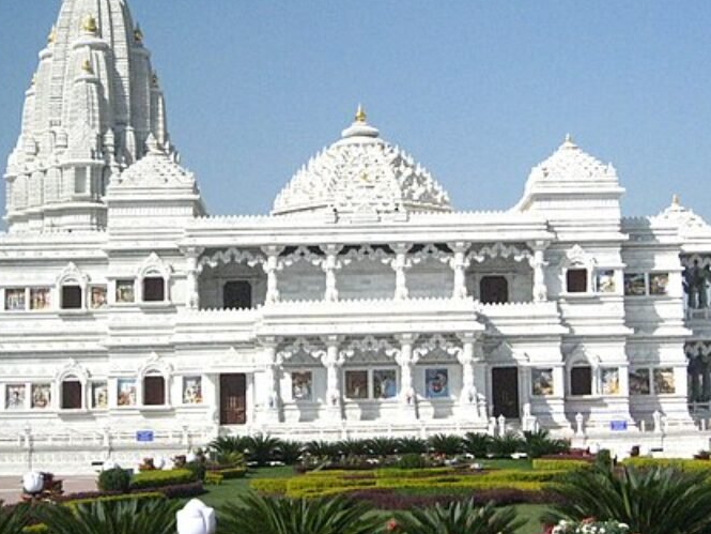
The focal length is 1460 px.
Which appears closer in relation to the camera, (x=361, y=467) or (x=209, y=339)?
(x=361, y=467)

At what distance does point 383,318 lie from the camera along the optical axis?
59.0m

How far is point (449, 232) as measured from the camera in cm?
6225

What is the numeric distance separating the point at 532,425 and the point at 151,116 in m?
31.2

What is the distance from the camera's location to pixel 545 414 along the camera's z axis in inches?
2414

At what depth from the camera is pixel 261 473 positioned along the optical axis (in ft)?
136

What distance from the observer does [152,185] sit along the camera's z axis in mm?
64927

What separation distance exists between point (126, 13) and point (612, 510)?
6644 cm

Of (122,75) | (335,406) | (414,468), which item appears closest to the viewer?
(414,468)

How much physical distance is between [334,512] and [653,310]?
165ft

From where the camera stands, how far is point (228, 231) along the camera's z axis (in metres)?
62.6

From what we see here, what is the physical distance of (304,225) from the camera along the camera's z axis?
62.4 meters

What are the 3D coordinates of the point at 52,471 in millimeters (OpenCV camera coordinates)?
(-10126, 6830, 49468)

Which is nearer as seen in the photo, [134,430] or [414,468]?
[414,468]

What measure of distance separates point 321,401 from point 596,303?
43.0 ft

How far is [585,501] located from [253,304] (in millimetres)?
48725

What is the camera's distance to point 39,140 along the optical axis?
76408 mm

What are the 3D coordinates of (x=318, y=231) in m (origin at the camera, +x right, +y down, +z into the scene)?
(-1.60, -1.51, 62.36)

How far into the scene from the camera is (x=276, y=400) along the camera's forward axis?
194 ft

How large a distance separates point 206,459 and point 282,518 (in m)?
29.1

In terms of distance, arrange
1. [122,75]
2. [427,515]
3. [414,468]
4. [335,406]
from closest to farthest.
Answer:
1. [427,515]
2. [414,468]
3. [335,406]
4. [122,75]

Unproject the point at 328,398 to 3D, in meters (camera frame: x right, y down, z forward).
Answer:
(-1.07, 5.28, 58.96)

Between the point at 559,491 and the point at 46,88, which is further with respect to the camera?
the point at 46,88
